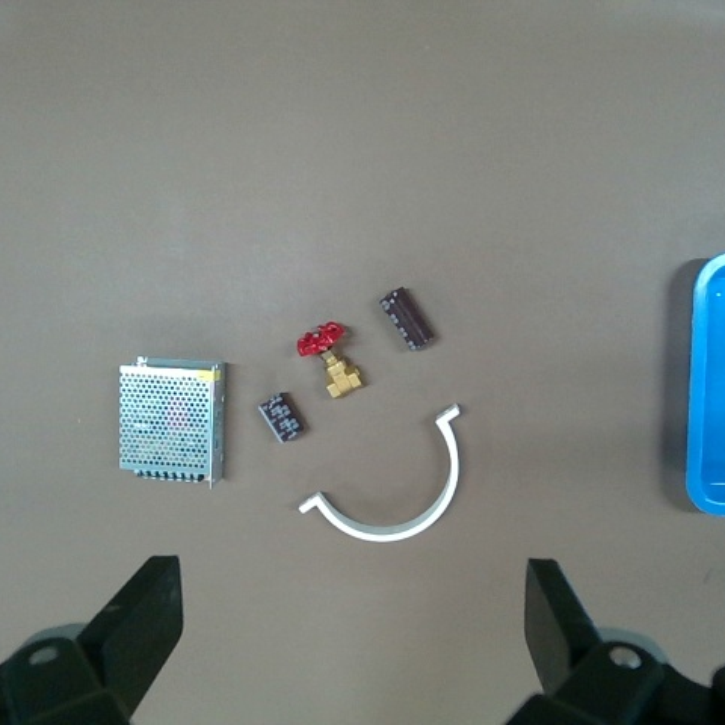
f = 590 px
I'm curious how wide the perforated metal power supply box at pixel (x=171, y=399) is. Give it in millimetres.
About 105mm.
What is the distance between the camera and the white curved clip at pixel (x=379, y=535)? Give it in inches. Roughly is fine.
About 24in.
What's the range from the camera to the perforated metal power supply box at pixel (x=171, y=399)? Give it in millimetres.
About 600mm.
